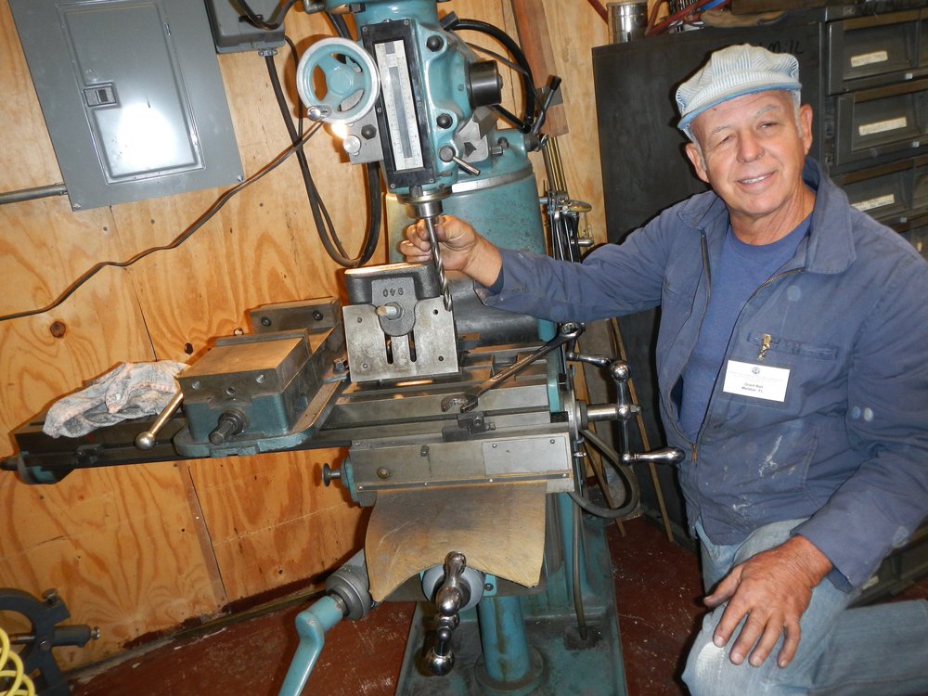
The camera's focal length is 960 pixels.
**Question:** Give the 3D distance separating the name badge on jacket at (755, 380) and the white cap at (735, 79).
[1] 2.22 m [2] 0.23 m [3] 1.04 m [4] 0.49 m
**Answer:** 4

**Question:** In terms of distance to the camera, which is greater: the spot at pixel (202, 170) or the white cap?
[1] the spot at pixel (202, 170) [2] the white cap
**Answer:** 1

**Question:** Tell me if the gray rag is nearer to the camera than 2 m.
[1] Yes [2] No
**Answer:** 1

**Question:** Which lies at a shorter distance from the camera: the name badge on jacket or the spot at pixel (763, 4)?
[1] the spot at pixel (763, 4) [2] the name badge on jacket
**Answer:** 2

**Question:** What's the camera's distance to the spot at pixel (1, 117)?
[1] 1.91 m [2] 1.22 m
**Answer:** 1

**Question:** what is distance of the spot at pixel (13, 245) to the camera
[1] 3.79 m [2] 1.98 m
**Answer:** 2

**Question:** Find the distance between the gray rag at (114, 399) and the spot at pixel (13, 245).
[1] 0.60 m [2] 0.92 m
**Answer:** 1

